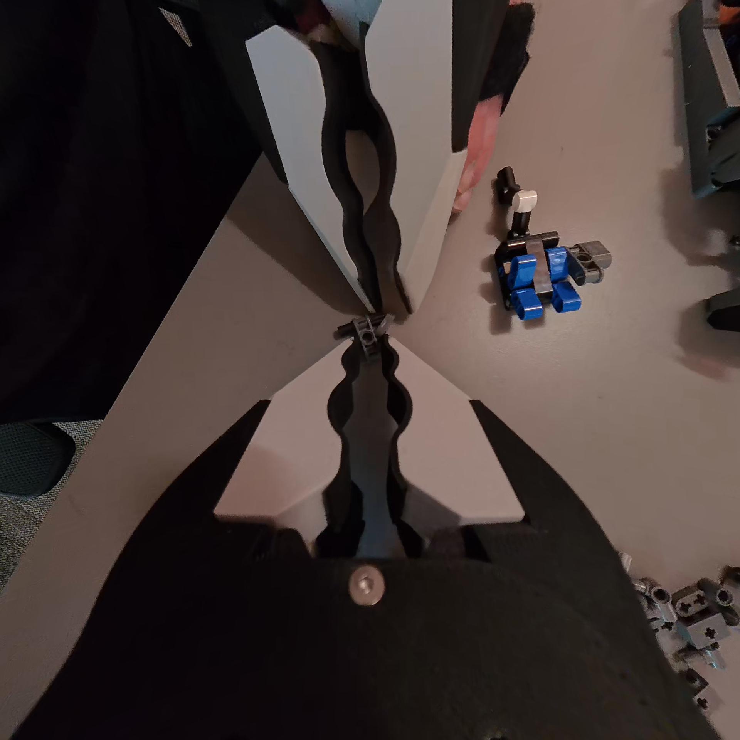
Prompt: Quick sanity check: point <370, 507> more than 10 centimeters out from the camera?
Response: yes

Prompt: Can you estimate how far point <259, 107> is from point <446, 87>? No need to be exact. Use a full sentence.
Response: distance from point <446, 87> to point <259, 107> is roughly 7 centimeters

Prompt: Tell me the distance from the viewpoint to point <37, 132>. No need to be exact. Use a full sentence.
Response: The camera is separated from point <37, 132> by 13 centimeters.

